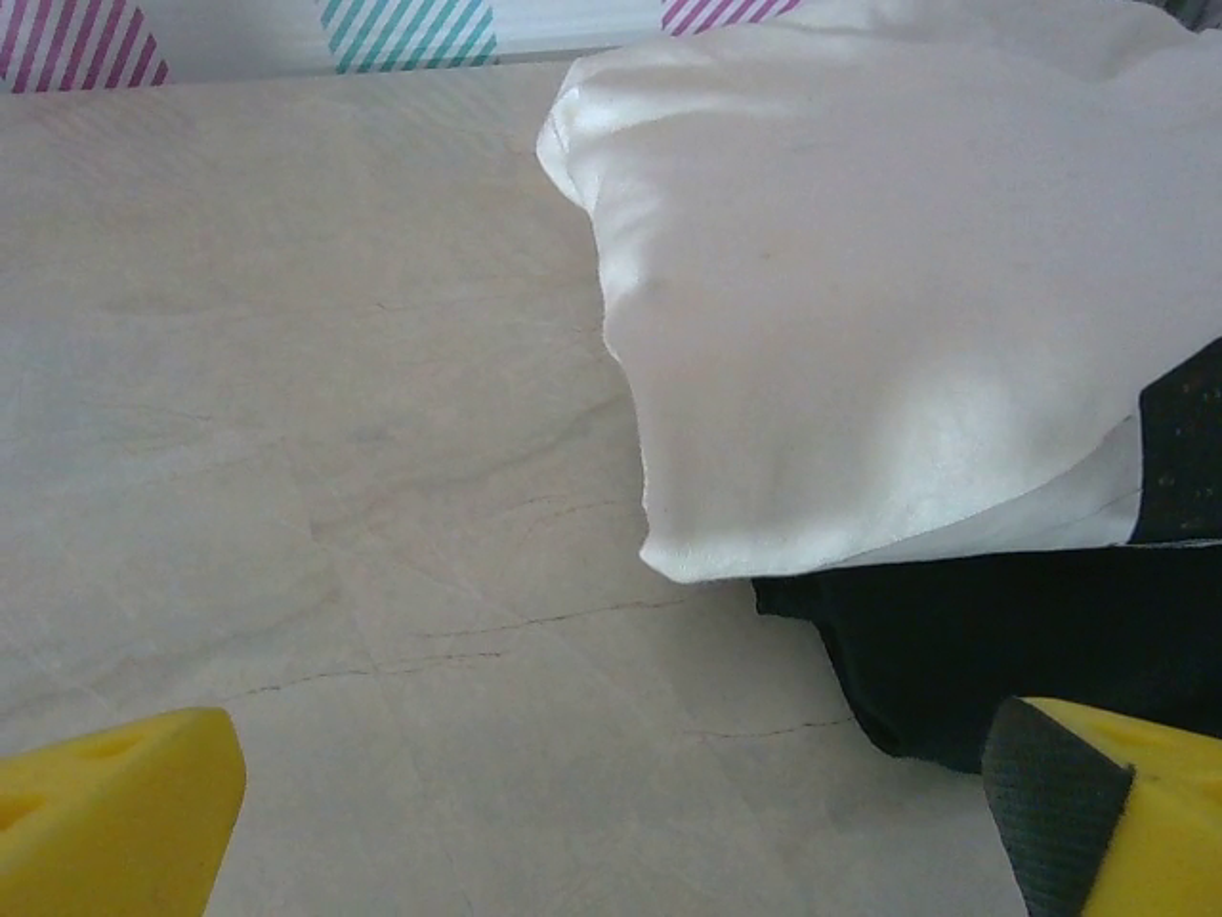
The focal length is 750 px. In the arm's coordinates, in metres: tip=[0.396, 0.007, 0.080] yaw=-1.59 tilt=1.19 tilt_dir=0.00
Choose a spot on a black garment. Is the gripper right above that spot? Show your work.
Black garment: pixel (1114, 629)
Going straight down, the gripper lands at: (625, 879)
Offset right in the image ≈ 0.091 m
Offset up in the image ≈ 0.033 m
Image right, in the arm's axes = (cos(yaw), sin(yaw)) = (cos(-1.59), sin(-1.59)) = (-0.019, -1.000)
Image up, in the arm's axes = (-sin(yaw), cos(yaw)) = (1.000, -0.019)
Move = offset right × image right + offset up × image up = 0.091 × (-0.019, -1.000) + 0.033 × (1.000, -0.019) = (0.031, -0.092) m
New position = tip + move = (0.396, 0.007) + (0.031, -0.092) = (0.427, -0.085) m
Distance to move = √(0.031² + (-0.092)²) = 0.097 m
Lined up (within 0.02 m)? 0.097 ≥ 0.02, so no
